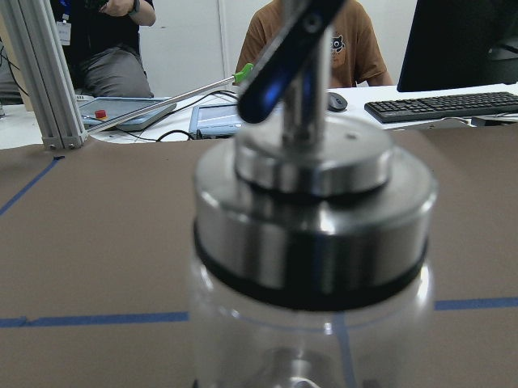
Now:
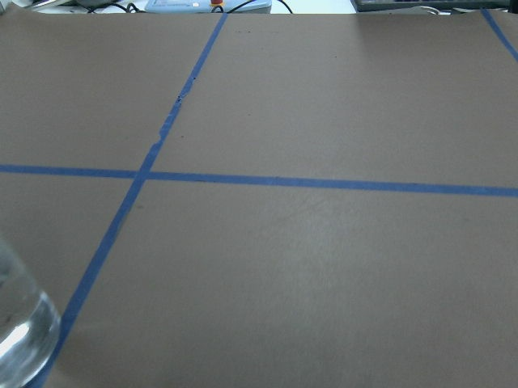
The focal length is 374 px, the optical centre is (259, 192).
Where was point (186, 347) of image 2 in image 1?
out of view
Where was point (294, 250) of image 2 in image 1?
out of view
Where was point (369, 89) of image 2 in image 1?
[487, 198]
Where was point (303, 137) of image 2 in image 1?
[466, 252]
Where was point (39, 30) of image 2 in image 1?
[124, 160]
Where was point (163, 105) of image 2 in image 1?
hidden
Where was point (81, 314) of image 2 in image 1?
out of view
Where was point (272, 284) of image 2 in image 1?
out of view
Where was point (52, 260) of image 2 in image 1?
out of view
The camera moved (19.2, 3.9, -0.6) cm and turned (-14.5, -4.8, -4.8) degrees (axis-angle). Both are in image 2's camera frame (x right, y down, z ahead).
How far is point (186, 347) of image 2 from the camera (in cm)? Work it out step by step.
In image 1: out of view, so can't triangulate
Depth by eye ~ 21.7 cm
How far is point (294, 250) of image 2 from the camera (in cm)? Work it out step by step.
In image 1: out of view, so can't triangulate
Depth by eye ~ 26.4 cm
